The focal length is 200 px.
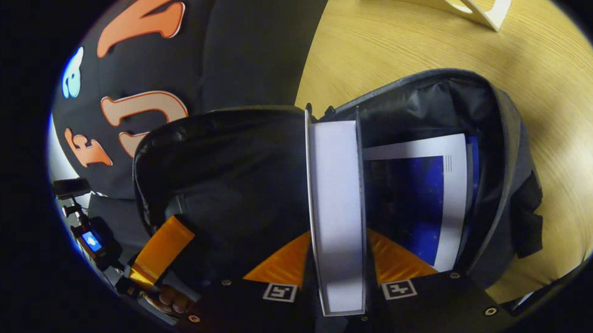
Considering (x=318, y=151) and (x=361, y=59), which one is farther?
(x=361, y=59)

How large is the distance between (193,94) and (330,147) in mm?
523

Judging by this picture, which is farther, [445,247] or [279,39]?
[279,39]

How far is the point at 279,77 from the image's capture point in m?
0.53

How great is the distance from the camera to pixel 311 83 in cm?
47.1

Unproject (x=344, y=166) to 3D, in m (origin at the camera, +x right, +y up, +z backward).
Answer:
(0.029, 0.000, -0.115)

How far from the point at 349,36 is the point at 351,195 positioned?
338 millimetres

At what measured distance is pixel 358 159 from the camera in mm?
113

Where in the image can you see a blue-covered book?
(422, 198)

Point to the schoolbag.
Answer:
[504, 131]

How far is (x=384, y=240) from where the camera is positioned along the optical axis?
0.11 meters

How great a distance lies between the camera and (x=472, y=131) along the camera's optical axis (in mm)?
104

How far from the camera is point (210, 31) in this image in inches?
12.81

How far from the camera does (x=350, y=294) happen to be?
0.11m

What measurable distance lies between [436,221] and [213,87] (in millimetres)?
589

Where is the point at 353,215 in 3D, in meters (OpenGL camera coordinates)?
(0.033, -0.034, -0.112)

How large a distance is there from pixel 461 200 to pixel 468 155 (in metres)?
0.04

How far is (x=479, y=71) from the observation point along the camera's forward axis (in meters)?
0.09
